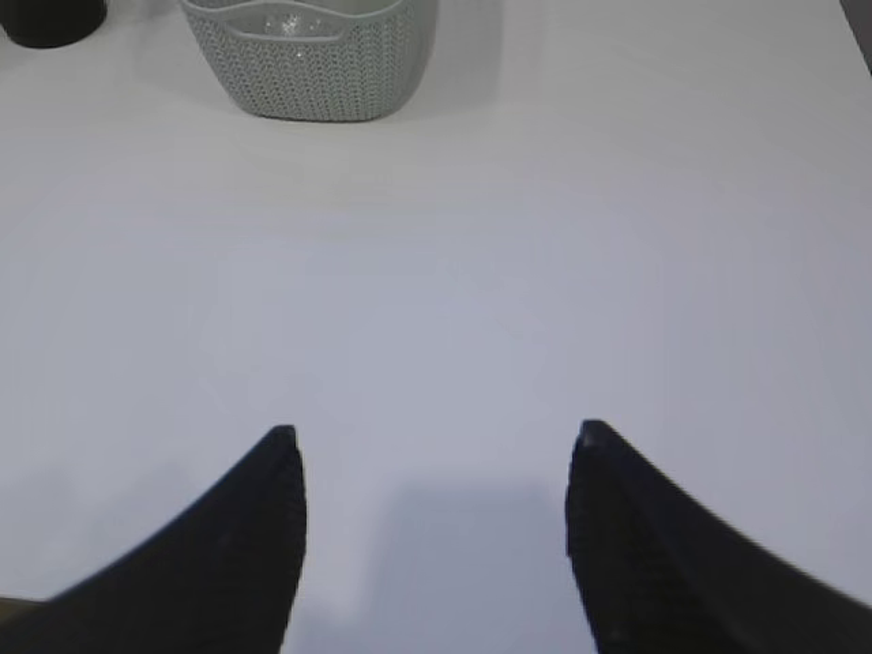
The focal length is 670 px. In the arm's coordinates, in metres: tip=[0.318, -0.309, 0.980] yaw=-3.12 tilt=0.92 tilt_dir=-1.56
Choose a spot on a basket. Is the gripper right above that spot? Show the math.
Basket: pixel (311, 55)
Spot straight below the gripper: (418, 576)
Offset right in the image ≈ -0.066 m
Offset up in the image ≈ 0.296 m
Image right, in the arm's axes = (cos(yaw), sin(yaw)) = (cos(-3.12), sin(-3.12)) = (-1.000, -0.022)
Image up, in the arm's axes = (-sin(yaw), cos(yaw)) = (0.022, -1.000)
Move = offset right · image right + offset up · image up = -0.066 · (-1.000, -0.022) + 0.296 · (0.022, -1.000) = (0.073, -0.295) m
Goal = tip + move = (0.318, -0.309) + (0.073, -0.295) = (0.391, -0.604) m
Distance to move = √(0.073² + (-0.295)²) = 0.304 m
Lined up (within 0.02 m)? 0.304 ≥ 0.02, so no
